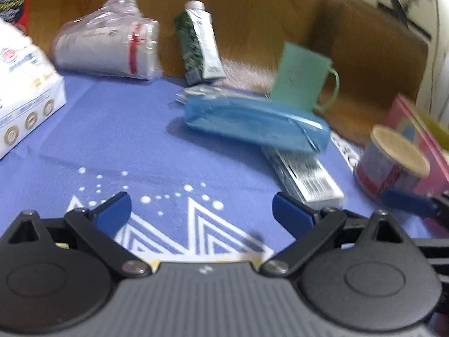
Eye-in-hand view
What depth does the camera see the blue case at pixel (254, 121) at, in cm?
~21.7 cm
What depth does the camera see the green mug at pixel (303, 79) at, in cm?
~33.4 cm
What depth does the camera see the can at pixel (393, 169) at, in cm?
~18.3 cm
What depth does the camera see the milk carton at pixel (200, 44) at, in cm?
~33.2 cm
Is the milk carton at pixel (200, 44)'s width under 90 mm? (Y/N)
Y
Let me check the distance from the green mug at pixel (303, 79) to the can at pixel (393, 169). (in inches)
~7.7 in
